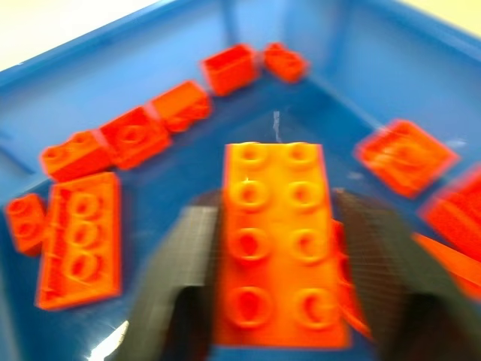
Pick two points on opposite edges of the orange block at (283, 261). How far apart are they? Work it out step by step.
Actual size ≈ 6.7 cm
Opposite edges: (281, 346), (286, 143)
Size in pixels = √((286 − 281)² + (346 − 143)²) = 203 px
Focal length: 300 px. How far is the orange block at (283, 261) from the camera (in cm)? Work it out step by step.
Depth = focal length × actual size / size in pixels = 300 × 6.7 / 203 = 9.9 cm
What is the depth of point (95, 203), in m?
0.149
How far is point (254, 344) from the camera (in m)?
0.076
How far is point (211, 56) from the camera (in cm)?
18.4
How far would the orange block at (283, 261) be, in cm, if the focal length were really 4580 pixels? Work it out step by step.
Depth = focal length × actual size / size in pixels = 4580 × 6.7 / 203 = 151.2 cm
